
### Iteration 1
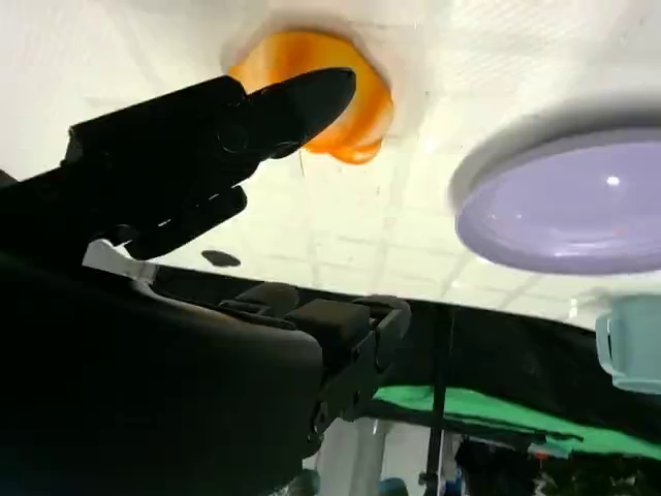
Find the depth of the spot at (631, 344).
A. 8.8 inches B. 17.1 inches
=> B

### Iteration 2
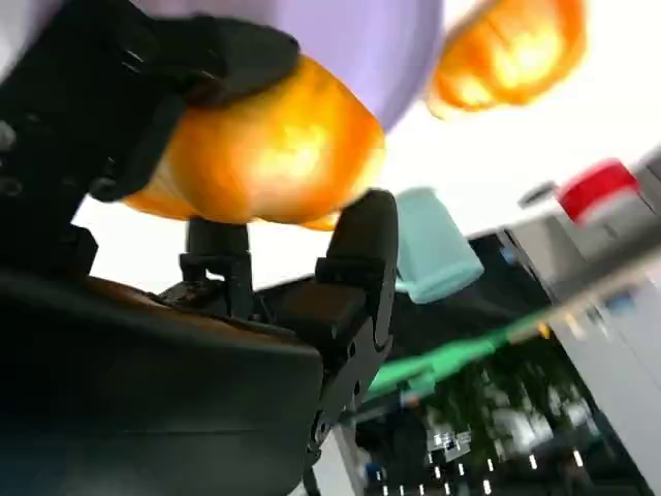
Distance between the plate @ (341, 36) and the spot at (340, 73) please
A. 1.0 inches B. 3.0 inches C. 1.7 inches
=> A
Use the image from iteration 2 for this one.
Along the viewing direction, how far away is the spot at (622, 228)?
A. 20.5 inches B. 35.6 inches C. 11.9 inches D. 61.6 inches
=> D
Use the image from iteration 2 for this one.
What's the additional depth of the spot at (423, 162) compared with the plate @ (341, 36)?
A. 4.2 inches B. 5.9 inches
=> B
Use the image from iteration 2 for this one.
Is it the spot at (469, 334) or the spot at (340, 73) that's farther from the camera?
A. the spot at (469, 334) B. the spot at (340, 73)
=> A
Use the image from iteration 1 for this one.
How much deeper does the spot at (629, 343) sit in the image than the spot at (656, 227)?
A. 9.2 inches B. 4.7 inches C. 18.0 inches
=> B
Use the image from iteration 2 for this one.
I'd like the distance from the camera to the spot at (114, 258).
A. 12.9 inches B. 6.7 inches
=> A
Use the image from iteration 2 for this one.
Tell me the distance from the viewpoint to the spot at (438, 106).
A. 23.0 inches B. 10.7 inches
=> B
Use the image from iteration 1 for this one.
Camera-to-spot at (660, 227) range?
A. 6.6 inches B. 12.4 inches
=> B
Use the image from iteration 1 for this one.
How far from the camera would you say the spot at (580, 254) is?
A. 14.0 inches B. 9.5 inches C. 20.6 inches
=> A
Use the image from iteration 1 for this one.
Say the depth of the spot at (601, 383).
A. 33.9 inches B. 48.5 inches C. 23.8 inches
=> A
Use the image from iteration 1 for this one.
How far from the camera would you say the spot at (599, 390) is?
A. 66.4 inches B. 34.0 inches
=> B
